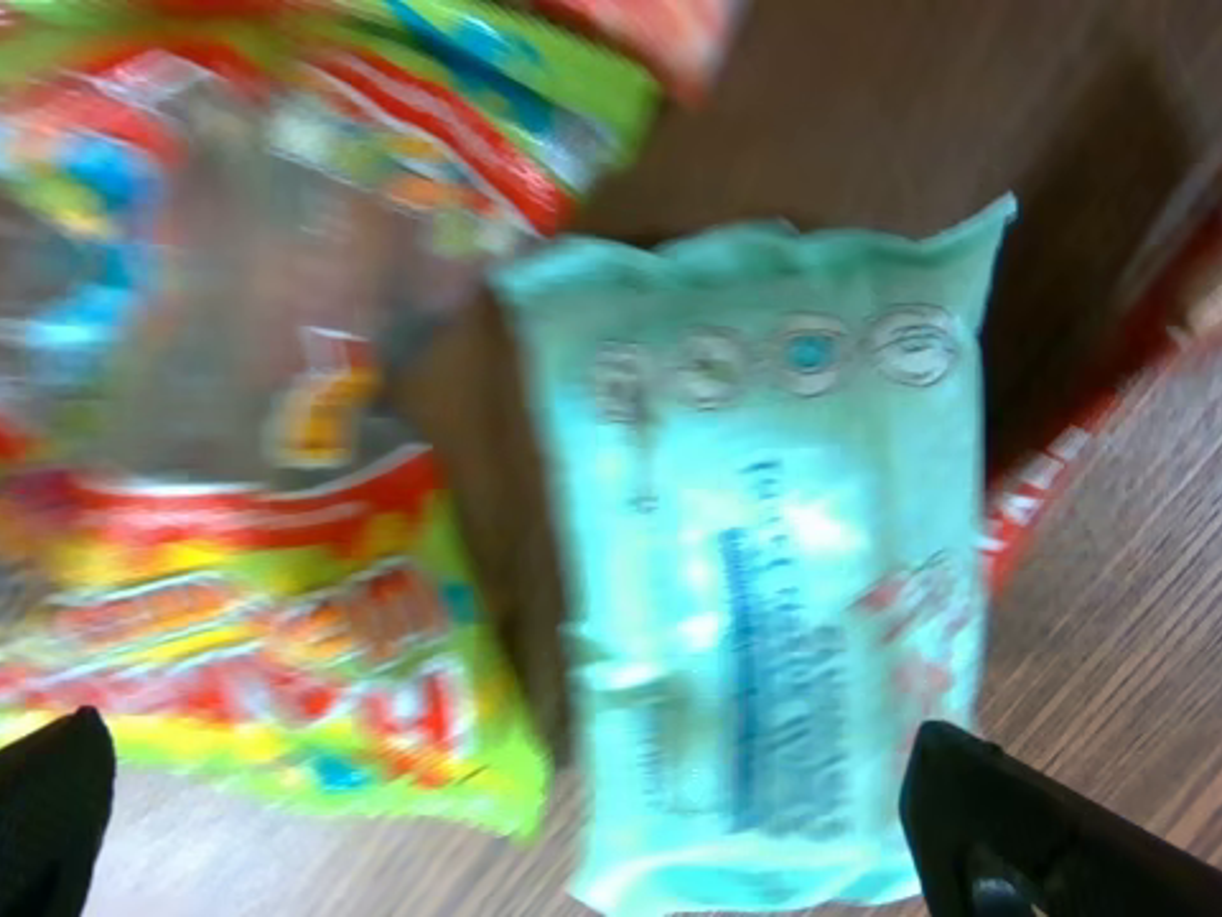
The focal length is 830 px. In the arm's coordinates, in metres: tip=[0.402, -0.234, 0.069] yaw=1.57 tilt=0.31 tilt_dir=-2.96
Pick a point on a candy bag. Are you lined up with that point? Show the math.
Candy bag: at (754, 355)
Going straight down, the gripper lands at: (531, 570)
Error right in the picture ≈ 0.039 m
Error up in the picture ≈ 0.046 m
Picture right, in the arm's axes = (cos(yaw), sin(yaw)) = (cos(1.57), sin(1.57)) = (0.001, 1.000)
Picture up, in the arm's axes = (-sin(yaw), cos(yaw)) = (-1.000, 0.001)
Move = error right × picture right + error up × picture up = 0.039 × (0.001, 1.000) + 0.046 × (-1.000, 0.001) = (-0.046, 0.039) m
Goal = tip + move = (0.402, -0.234) + (-0.046, 0.039) = (0.356, -0.195) m
Distance to move = √((-0.046)² + 0.039²) = 0.060 m
Lined up (within 0.02 m)? 0.060 ≥ 0.02, so no
